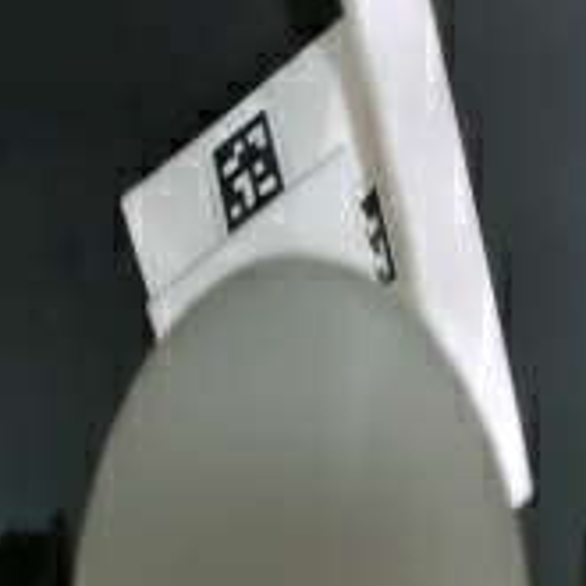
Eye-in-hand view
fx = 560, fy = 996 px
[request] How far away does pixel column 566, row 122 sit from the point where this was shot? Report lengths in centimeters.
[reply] 20.3 centimeters.
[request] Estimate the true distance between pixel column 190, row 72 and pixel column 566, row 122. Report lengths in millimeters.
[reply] 135 millimeters.
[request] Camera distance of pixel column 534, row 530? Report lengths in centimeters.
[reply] 22.3 centimeters.
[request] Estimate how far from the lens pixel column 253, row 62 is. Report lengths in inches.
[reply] 7.7 inches.
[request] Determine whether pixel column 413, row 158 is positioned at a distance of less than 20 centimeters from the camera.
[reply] Yes.
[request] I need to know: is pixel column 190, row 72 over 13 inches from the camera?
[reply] No.
